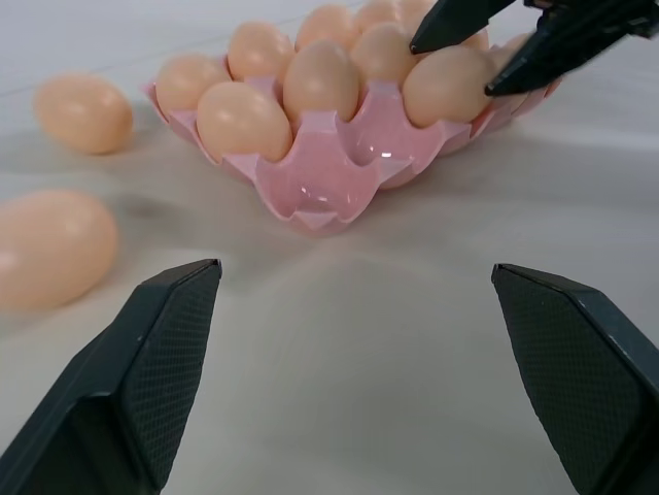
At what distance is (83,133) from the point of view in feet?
0.670

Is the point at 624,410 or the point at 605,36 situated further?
the point at 605,36

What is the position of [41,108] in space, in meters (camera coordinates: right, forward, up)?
(-0.137, 0.197, 0.067)

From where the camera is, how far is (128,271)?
6.54 inches

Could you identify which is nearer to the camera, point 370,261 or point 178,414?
point 178,414

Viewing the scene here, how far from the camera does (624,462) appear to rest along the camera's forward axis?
0.061m

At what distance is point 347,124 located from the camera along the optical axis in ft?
0.626

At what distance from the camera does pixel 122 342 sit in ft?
0.207

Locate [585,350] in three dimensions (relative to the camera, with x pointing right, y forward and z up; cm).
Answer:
(4.2, 6.9, -1.7)

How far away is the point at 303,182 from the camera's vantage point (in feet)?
0.599

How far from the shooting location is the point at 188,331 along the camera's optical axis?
80 mm

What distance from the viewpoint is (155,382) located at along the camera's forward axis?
6.6 centimetres

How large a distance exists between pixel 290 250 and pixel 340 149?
49 millimetres

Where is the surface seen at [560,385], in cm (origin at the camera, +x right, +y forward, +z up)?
(4.2, 7.5, -2.5)

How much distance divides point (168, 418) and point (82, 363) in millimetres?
18

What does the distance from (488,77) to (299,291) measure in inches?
4.97

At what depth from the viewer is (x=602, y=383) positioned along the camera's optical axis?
6.4cm

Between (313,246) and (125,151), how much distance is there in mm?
124

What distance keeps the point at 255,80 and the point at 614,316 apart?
0.594ft

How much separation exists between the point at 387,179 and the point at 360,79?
5.7 centimetres
